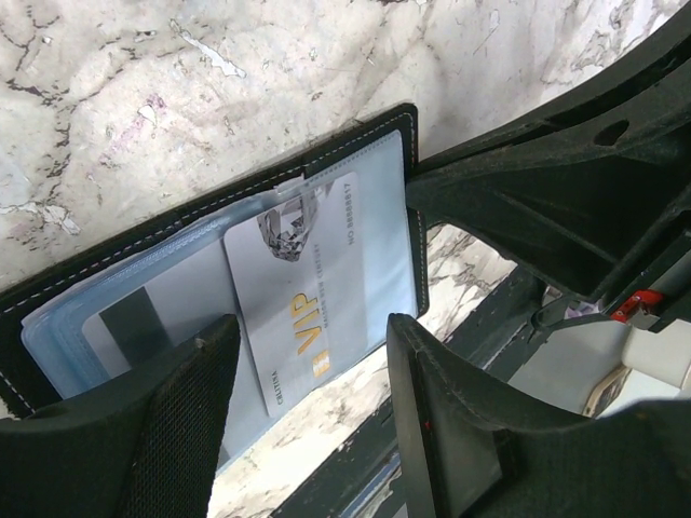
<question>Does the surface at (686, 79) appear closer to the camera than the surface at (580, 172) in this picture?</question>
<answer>Yes.</answer>
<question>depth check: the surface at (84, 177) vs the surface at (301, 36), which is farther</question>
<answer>The surface at (301, 36).</answer>
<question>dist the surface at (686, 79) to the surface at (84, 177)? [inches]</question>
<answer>5.8 inches.</answer>
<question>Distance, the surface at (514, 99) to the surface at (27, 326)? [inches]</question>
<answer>8.7 inches.</answer>
